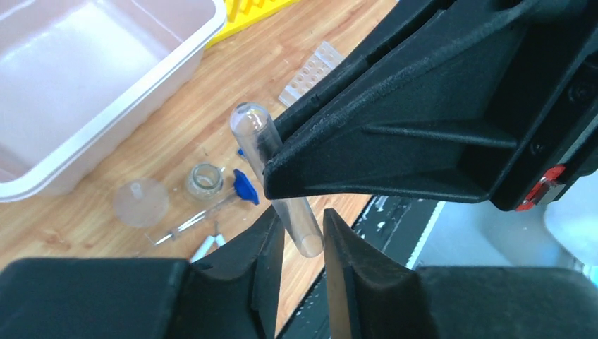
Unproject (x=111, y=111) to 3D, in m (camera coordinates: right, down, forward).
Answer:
(-0.172, -0.054, 0.268)

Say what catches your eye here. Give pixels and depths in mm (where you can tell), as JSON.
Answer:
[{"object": "clear glass tube", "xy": [252, 131]}, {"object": "thin rod", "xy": [190, 224], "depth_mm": 405}, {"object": "clear funnel", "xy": [141, 203]}, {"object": "clear plastic tray", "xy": [314, 70]}, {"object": "small glass beaker", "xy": [204, 180]}]

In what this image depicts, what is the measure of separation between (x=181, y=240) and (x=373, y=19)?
580 millimetres

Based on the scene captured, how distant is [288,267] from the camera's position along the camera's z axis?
0.445 metres

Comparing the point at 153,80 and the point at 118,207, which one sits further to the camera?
the point at 118,207

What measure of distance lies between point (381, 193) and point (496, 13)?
0.194 feet

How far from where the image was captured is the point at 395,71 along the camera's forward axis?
0.269 ft

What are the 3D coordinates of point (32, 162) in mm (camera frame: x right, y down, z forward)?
(-317, -12, 351)

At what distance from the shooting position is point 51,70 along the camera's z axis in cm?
38.0

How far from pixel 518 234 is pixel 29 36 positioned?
920 millimetres

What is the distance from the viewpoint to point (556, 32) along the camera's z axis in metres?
0.078

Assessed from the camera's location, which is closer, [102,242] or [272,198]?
[272,198]

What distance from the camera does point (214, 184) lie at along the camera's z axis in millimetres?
356

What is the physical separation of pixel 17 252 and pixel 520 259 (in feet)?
2.787

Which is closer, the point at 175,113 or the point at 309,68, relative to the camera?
the point at 175,113

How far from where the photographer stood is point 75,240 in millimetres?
351

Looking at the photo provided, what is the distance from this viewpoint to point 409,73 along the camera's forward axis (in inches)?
3.15

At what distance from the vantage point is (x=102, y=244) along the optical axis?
361 mm
